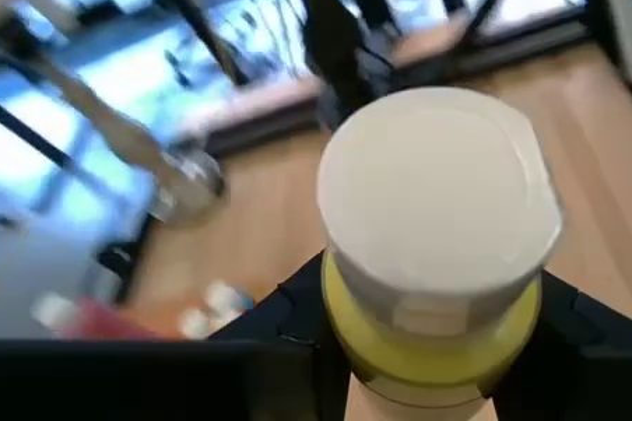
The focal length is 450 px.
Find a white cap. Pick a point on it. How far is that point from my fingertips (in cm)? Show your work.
Where the fingertips would meet: at (411, 253), depth ≈ 11.0 cm
White cap: at (438, 203), depth ≈ 5.1 cm
Ahead = object depth − fingertip depth = 5.1 − 11.0 = -5.9 cm
Right of the fingertips ≈ -0.2 cm
Down from the fingertips ≈ -1.6 cm
Total distance = √(ahead² + right² + down²) = √((-5.9)² + (-0.2)² + (-1.6)²) = 6.1 cm
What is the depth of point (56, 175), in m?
2.860
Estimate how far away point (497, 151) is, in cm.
5.3
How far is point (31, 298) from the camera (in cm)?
216.2
